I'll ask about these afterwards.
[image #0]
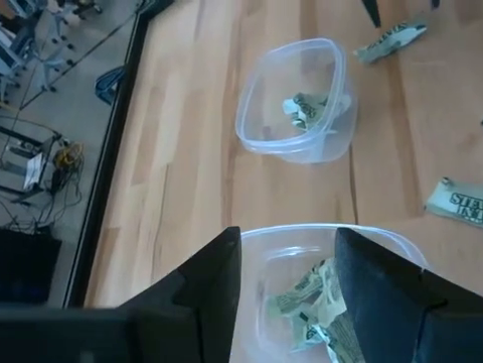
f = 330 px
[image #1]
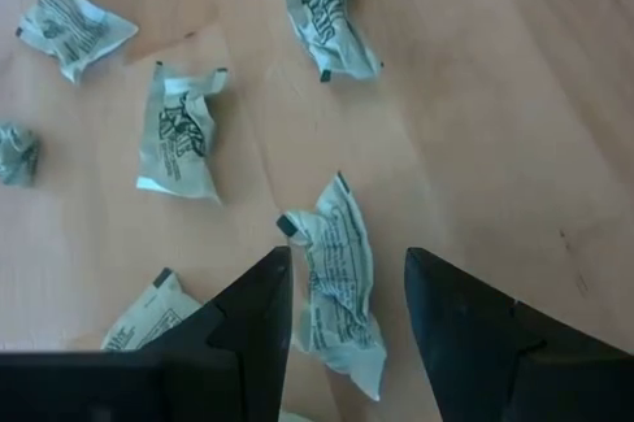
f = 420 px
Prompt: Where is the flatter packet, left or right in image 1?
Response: left

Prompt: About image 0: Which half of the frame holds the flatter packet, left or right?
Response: right

